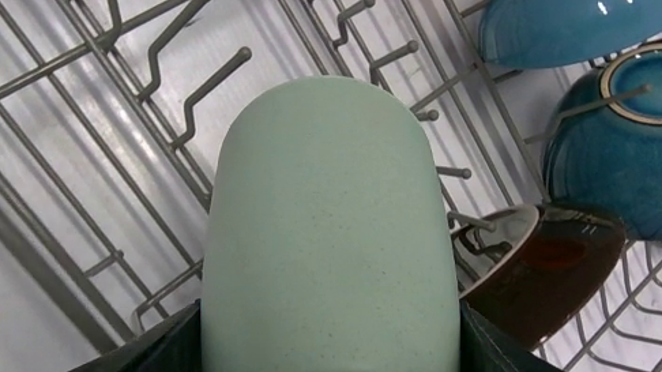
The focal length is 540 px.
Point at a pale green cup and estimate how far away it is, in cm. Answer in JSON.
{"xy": [330, 300], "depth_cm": 11.0}
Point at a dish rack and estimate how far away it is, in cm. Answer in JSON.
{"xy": [67, 86], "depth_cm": 26.9}
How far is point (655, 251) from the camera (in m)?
0.423
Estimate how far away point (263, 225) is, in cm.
12.3
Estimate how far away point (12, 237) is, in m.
0.263
